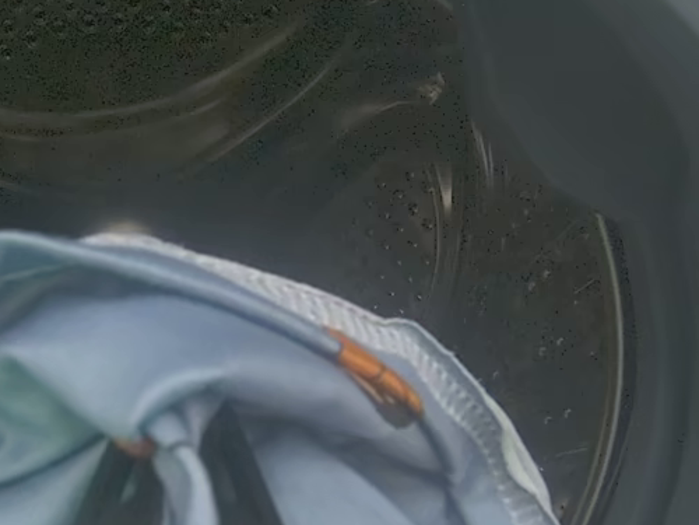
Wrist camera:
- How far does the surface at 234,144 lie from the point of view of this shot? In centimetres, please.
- ~46.2 cm
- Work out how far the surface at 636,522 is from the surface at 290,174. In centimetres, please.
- ~32.1 cm
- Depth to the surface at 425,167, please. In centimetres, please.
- ~50.5 cm
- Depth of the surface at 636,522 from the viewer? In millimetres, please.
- ~218 mm
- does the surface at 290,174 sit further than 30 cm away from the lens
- yep
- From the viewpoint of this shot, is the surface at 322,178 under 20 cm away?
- nope
